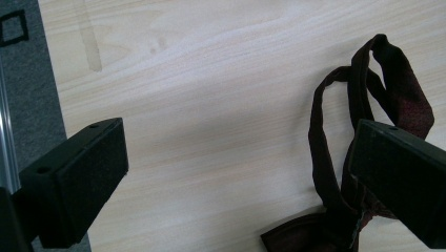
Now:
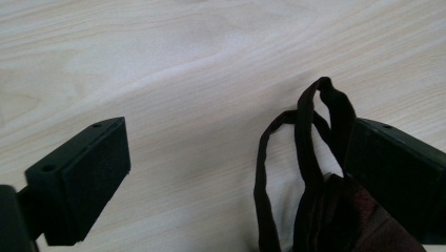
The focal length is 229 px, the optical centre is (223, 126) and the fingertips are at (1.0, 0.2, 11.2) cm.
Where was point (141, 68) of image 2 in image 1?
[213, 28]
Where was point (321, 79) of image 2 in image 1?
[377, 36]
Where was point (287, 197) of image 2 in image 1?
[336, 146]
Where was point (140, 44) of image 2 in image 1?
[213, 8]
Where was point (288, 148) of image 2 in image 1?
[339, 103]
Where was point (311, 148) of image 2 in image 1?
[367, 102]
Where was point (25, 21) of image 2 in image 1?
out of view
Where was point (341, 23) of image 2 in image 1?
out of view
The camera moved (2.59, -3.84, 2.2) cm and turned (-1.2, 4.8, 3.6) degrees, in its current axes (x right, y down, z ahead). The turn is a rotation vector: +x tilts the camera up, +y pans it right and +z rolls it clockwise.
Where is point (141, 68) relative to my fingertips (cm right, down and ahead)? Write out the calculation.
Same point in image 1: (213, 28)
Lens distortion: small
Corrected for the turn = (213, 28) rotated by (1.2, -4.8, -3.6) degrees = (187, 23)
Shift in x = 187 - 141 = 46 px
Pixels from centre = 187 - 223 = -36 px
Depth = (focal length * move right - pixels from centre * move ahead) / shift = (229 * 2.59 - (-36) * 2.2) / 46 = (593.11 - (-79.2)) / 46 = 672.31 / 46 = 14.6 cm
Right of the camera = (x - centre x) * depth / focal length = (141 - 223) * 14.6 / 229 = -5.2 cm
Down from the camera = (y - centre y) * depth / focal length = (68 - 126) * 14.6 / 229 = -3.7 cm
From the fingertips = (right, down, depth) - fingertips = (-5.2, -3.7, 14.6) - (1.0, 0.2, 11.2) = (-6.2, -3.9, 3.4) cm
Between the fingers? no
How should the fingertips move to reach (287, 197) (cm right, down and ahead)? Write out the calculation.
Same point in image 1: (336, 146)
Lens distortion: small
Corrected for the turn = (336, 146) rotated by (1.2, -4.8, -3.6) degrees = (314, 134)
Shift in y = 134 - 197 = -63 px
Pixels from centre = 134 - 126 = 8 px
Depth = (focal length * move down - pixels from centre * move ahead) / shift = (229 * (-3.84) - 8 * 2.2) / (-63) = (-879.36 - 17.6) / (-63) = -896.96 / (-63) = 14.2 cm
Right of the camera = (x - centre x) * depth / focal length = (287 - 223) * 14.2 / 229 = 4.0 cm
Down from the camera = (y - centre y) * depth / focal length = (197 - 126) * 14.2 / 229 = 4.4 cm
From the fingertips = (right, down, depth) - fingertips = (4.0, 4.4, 14.2) - (1.0, 0.2, 11.2) = (3.0, 4.2, 3.0) cm
Between the fingers? no
